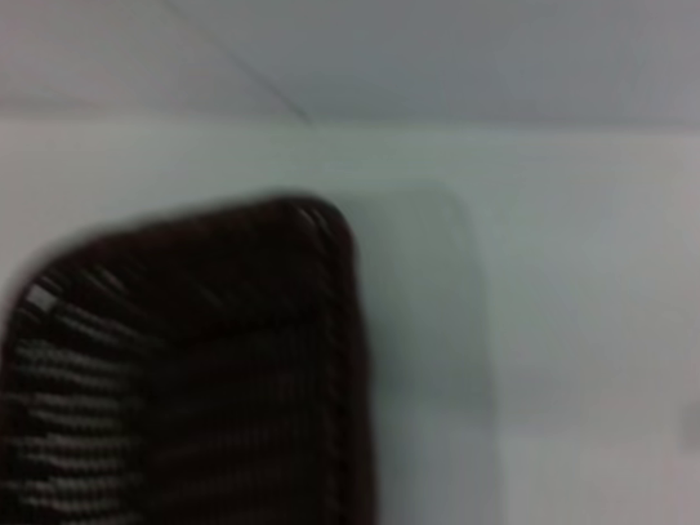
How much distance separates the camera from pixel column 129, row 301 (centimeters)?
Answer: I'd estimate 49.2 centimeters.
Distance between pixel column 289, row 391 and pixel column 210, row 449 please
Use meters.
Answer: Estimated: 0.061 meters.
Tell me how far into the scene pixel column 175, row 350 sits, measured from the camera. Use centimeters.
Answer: Around 51.5 centimeters.
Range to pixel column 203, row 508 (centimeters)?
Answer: It's 47.4 centimeters away.
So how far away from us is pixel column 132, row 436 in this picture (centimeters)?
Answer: I'd say 50.3 centimeters.
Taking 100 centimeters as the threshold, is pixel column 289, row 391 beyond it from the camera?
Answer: No.
